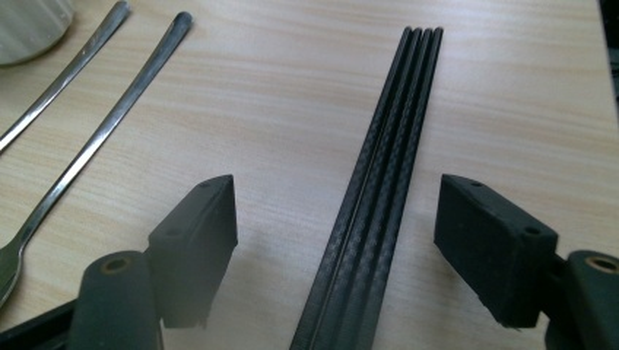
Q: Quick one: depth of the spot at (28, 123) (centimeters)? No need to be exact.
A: 15 cm
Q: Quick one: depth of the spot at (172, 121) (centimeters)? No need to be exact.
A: 14 cm
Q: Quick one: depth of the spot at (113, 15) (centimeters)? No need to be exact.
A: 18 cm
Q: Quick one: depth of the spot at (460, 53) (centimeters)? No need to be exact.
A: 15 cm
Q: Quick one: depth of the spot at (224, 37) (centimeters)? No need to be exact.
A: 17 cm
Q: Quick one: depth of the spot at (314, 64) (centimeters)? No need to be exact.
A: 15 cm
